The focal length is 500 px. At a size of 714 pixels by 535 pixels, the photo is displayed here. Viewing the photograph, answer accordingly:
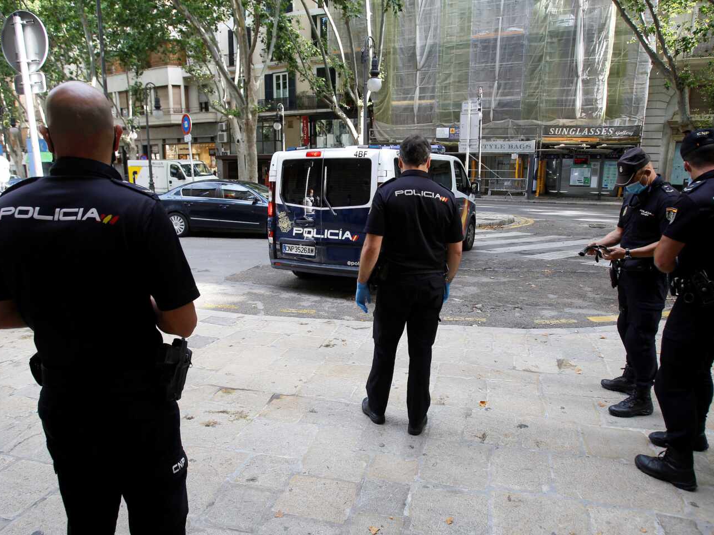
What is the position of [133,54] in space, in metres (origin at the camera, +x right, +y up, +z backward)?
(-10.67, 10.15, -23.90)

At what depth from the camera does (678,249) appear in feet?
8.01

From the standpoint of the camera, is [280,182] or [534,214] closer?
[280,182]

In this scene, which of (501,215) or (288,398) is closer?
(288,398)

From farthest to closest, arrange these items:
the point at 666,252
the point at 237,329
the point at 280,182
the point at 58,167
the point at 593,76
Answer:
the point at 593,76 → the point at 280,182 → the point at 237,329 → the point at 666,252 → the point at 58,167

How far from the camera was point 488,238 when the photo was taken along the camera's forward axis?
1214cm

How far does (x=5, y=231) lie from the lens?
149 centimetres

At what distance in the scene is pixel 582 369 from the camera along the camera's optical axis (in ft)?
13.9

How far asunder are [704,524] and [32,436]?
3754mm

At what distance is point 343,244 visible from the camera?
6851mm

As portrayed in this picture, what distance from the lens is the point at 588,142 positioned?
24.5 metres

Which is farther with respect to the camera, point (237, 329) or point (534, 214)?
point (534, 214)

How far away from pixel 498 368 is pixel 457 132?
24.2 metres

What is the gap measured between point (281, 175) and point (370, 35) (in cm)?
1039

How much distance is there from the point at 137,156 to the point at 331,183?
28.3m

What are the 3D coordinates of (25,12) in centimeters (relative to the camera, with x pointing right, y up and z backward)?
(-363, 280, -552)

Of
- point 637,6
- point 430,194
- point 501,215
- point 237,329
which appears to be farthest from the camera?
point 501,215

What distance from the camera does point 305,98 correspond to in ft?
110

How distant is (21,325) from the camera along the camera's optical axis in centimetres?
169

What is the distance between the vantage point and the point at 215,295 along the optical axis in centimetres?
707

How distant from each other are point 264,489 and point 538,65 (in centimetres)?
2620

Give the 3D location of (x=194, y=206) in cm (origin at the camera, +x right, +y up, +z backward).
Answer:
(-404, 152, -1247)

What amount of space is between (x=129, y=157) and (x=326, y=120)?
1244 cm
